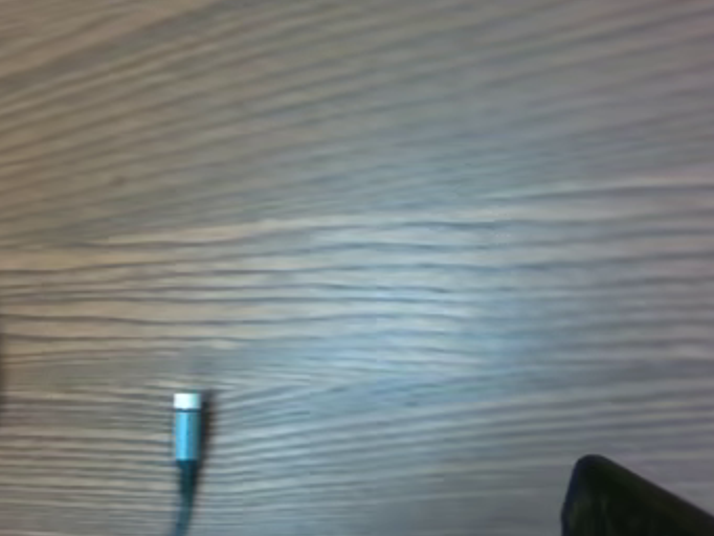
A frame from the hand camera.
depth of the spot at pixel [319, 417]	28.4 cm
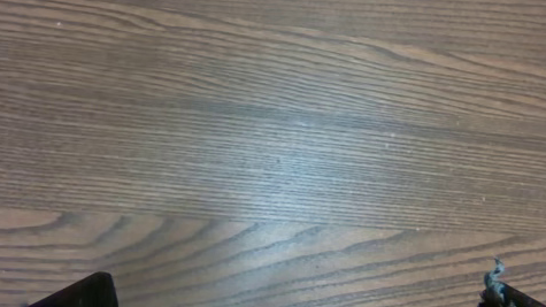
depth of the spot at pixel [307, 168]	29.4 cm
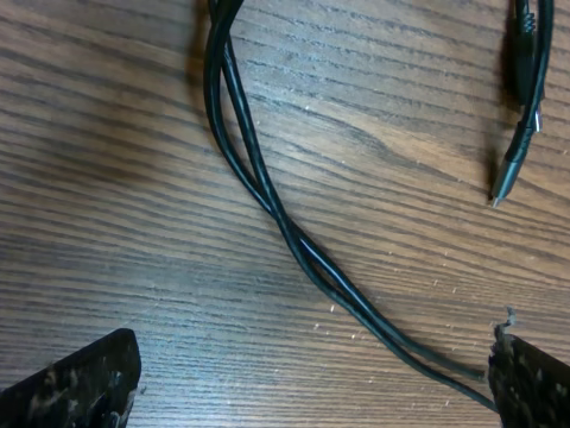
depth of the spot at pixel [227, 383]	17.1 cm
